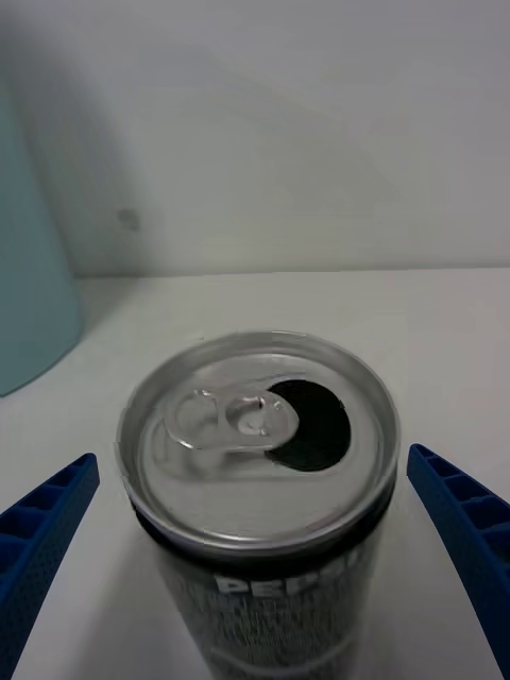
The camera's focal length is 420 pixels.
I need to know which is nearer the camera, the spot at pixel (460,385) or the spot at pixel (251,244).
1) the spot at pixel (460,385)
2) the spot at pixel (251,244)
1) the spot at pixel (460,385)
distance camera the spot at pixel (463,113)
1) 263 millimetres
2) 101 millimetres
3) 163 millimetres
1) 263 millimetres
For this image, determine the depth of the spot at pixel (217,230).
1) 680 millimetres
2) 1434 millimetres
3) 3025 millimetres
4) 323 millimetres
4) 323 millimetres
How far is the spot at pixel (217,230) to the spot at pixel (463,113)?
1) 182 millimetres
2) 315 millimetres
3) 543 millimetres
1) 182 millimetres
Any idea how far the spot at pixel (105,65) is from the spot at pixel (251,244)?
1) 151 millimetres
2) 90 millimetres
1) 151 millimetres
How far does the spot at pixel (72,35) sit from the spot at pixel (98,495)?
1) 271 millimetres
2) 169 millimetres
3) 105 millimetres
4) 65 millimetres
1) 271 millimetres
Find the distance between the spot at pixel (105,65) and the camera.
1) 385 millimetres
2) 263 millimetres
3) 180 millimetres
2) 263 millimetres
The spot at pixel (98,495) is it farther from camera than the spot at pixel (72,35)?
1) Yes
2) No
2) No
